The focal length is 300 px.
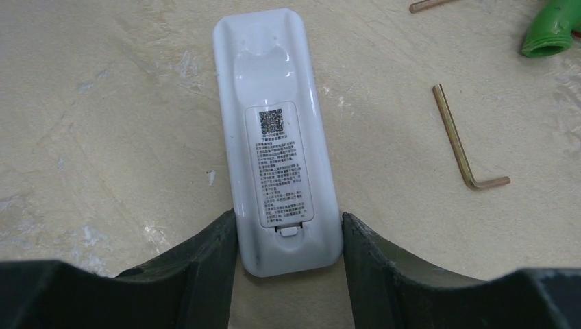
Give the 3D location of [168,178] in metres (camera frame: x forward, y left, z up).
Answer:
(0.155, 0.066, -0.005)

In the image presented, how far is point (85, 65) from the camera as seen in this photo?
164 millimetres

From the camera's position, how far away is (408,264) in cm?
8.3

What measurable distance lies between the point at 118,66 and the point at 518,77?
225mm

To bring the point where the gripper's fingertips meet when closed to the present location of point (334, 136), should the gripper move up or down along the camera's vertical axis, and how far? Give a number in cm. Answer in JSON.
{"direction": "up", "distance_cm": 4.3}

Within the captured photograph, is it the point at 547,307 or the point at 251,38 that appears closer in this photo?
the point at 547,307

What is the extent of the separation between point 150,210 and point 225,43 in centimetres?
9.3

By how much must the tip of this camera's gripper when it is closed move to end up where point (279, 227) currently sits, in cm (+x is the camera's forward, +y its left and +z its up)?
(-1.7, 0.5, 0.0)

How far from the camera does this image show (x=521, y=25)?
170mm

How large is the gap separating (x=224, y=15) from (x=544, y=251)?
21.4 cm

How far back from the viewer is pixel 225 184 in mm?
155

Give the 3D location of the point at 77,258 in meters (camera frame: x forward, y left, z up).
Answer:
(0.148, 0.111, -0.045)

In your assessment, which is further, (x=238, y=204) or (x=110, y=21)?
(x=110, y=21)

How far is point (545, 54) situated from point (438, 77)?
0.058 m

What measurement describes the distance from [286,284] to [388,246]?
0.068m

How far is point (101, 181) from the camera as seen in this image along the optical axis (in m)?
0.155

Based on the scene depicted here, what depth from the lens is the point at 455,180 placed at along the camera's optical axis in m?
0.156

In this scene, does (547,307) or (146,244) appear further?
(146,244)

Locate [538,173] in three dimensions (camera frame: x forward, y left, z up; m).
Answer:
(0.157, -0.130, -0.003)

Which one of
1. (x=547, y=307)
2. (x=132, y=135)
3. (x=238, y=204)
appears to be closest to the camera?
(x=547, y=307)

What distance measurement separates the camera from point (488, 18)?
6.73 inches

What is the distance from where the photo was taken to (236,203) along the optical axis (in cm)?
13.5

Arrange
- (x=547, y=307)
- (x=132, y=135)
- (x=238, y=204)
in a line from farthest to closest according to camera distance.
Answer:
(x=132, y=135), (x=238, y=204), (x=547, y=307)

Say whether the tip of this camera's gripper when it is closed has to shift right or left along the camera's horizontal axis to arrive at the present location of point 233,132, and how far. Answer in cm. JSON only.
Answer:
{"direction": "left", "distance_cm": 2.7}

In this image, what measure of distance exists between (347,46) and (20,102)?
0.599 ft

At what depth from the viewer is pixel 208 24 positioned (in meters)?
0.169

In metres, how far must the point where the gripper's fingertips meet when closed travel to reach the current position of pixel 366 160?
0.050
